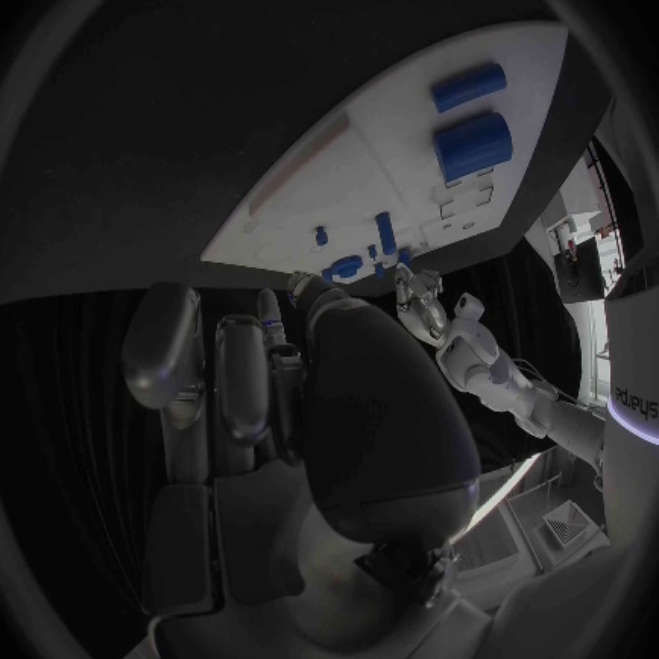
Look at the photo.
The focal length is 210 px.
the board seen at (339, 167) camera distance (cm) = 13.7
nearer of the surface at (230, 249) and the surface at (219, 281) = surface at (230, 249)
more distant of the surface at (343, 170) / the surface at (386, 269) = surface at (386, 269)
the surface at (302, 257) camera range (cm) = 31.4
